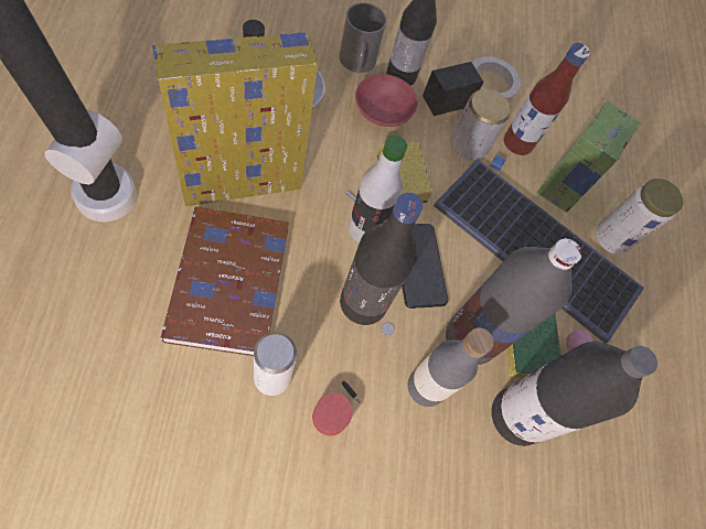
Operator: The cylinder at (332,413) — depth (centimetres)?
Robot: It's about 79.4 centimeters away.
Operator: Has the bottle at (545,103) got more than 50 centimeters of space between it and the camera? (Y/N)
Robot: Y
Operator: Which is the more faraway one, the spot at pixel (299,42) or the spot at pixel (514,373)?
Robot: Farther: the spot at pixel (514,373)
